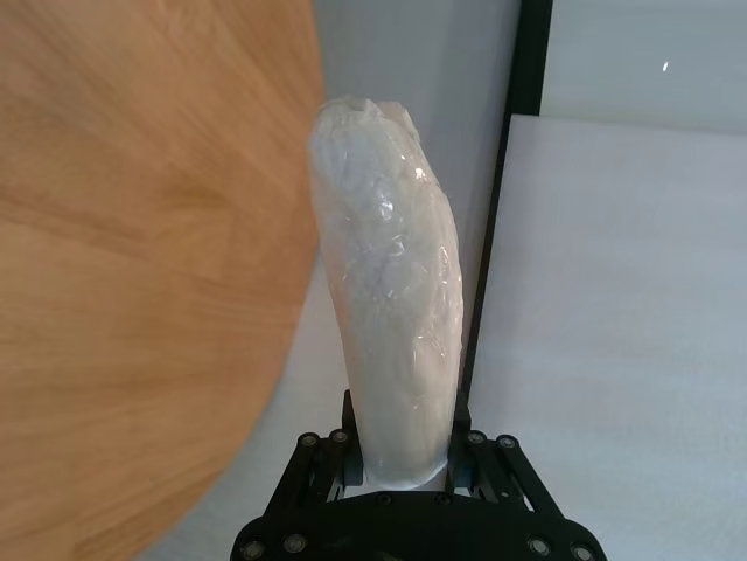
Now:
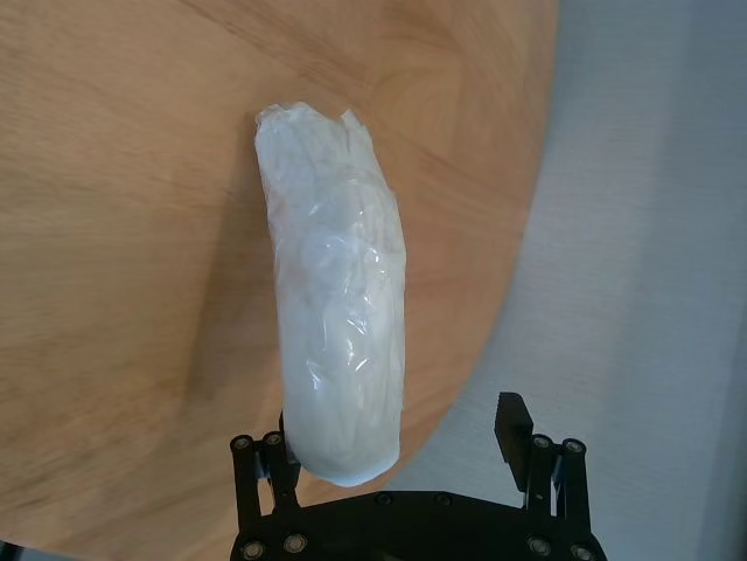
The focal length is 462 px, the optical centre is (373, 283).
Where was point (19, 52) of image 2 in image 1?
out of view
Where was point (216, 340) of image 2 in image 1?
[0, 435]
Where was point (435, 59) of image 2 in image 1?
[207, 214]
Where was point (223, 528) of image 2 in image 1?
out of view
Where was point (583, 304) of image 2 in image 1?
[337, 382]
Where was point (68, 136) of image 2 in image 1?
out of view
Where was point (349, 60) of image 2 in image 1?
[130, 228]
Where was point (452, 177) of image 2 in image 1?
[222, 292]
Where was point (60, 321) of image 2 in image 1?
out of view
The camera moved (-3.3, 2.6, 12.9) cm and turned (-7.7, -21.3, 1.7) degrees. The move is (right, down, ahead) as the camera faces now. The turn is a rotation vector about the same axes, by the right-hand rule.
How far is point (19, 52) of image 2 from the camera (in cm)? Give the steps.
Match in image 1: out of view, so can't triangulate
Estimated depth ≈ 11.1 cm
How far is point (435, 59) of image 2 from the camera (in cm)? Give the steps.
Match in image 1: (207, 214)
Lens distortion: small
Corrected for the turn = (207, 214) rotated by (7.7, 21.3, -1.7) degrees = (381, 157)
Shift in y = 157 − 59 = 98 px
Pixels from centre = 157 − 283 = -126 px
Depth = (focal length × move down − pixels from centre × move ahead) ÷ shift = (462 × 2.6 − (-126) × 12.9) ÷ 98 = (1201.2 − (-1625.4)) ÷ 98 = 2826.6 ÷ 98 = 28.8 cm
